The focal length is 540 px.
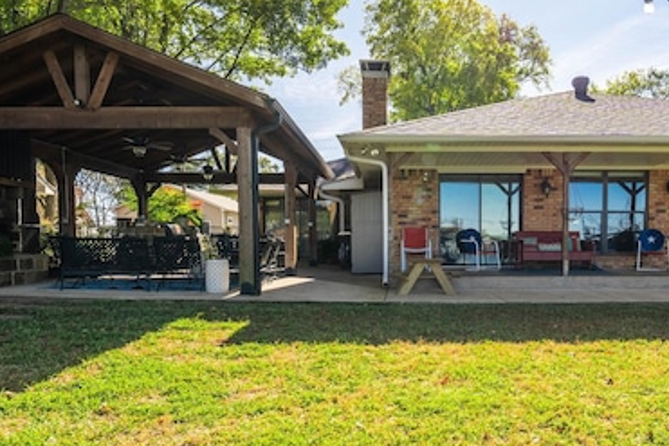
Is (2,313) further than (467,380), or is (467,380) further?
(2,313)

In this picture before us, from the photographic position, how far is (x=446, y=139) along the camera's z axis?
8.72 meters

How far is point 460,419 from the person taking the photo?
3.10m

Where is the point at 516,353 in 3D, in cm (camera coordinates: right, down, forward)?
(164, 117, 463)

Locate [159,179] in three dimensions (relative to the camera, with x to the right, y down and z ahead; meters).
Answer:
(-4.58, -1.10, 15.45)

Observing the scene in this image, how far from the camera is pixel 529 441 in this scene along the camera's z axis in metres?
2.74

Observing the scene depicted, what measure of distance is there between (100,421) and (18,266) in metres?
8.32

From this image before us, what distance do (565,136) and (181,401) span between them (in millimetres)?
7305

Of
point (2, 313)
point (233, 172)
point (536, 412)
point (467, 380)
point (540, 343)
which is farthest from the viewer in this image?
point (233, 172)

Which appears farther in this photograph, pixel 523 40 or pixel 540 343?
pixel 523 40

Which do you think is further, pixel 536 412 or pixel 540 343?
pixel 540 343

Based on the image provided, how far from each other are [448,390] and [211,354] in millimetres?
2208

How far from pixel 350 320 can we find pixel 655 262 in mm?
8188

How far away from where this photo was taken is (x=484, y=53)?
26551mm

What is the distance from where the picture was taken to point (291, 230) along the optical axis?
12474 mm

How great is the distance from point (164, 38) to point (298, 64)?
404 cm

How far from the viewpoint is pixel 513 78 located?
88.0ft

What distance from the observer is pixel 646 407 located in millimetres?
3164

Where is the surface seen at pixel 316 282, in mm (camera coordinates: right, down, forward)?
(-303, 1159, 10465)

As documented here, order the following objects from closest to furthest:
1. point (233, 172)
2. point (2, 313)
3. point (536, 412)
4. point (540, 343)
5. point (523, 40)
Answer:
1. point (536, 412)
2. point (540, 343)
3. point (2, 313)
4. point (233, 172)
5. point (523, 40)

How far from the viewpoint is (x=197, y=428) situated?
10.4ft

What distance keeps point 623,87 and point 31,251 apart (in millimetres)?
33187

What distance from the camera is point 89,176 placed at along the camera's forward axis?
33033 mm
